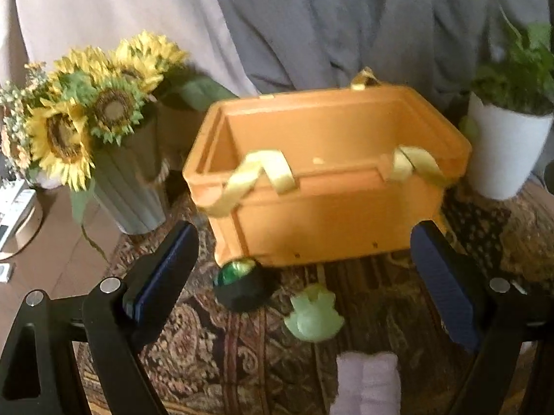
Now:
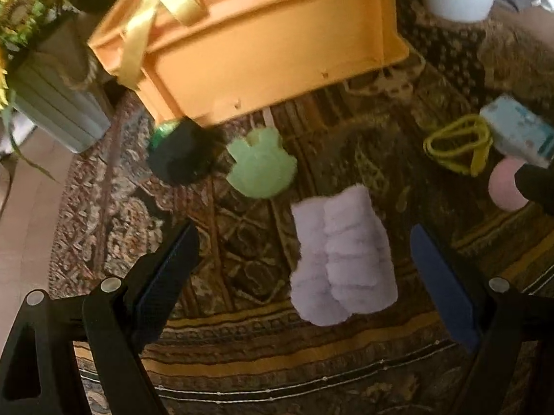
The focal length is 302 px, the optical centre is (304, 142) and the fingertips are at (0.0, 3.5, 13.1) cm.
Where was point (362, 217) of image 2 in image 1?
[392, 378]
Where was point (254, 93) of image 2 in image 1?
[314, 251]
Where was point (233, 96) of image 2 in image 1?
[295, 248]
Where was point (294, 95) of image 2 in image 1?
[346, 258]
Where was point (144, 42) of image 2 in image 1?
[239, 196]
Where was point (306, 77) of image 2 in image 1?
[359, 245]
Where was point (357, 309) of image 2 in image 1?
out of view
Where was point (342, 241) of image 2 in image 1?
[375, 392]
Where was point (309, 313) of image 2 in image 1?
out of view
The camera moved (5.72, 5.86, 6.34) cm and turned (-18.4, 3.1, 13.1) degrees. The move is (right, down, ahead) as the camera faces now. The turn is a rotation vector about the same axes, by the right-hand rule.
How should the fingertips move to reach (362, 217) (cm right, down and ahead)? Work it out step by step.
Same point in image 1: (392, 378)
Lens distortion: too large to triangulate
Estimated depth: about 15.7 cm
Right of the camera = (x - centre x) * depth / focal length = (362 - 304) * 15.7 / 302 = 3.0 cm
Down from the camera = (y - centre y) * depth / focal length = (217 - 142) * 15.7 / 302 = 3.9 cm
Offset = (right, down, depth) - fingertips = (3.0, 3.9, 15.7) - (0.0, 3.5, 13.1) = (3.0, 0.4, 2.6) cm
Is that point where the fingertips would close? no
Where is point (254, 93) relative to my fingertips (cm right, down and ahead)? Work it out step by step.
Same point in image 1: (314, 251)
Lens distortion: small
Corrected for the turn = (314, 251) rotated by (18.4, -3.1, -13.1) degrees = (310, 147)
Disparity in x = 310 - 254 = 56 px
Pixels from centre = 310 - 304 = 6 px
Depth = (focal length * move right - pixels from centre * move ahead) / disparity = (302 * 5.72 - 6 * 6.34) / 56 = (1727.44 - 38.04) / 56 = 1689.4 / 56 = 30.2 cm
Right of the camera = (x - centre x) * depth / focal length = (254 - 304) * 30.2 / 302 = -5.0 cm
Down from the camera = (y - centre y) * depth / focal length = (93 - 142) * 30.2 / 302 = -4.9 cm
Offset = (right, down, depth) - fingertips = (-5.0, -4.9, 30.2) - (0.0, 3.5, 13.1) = (-5.0, -8.4, 17.1) cm
Is that point where the fingertips would close? no
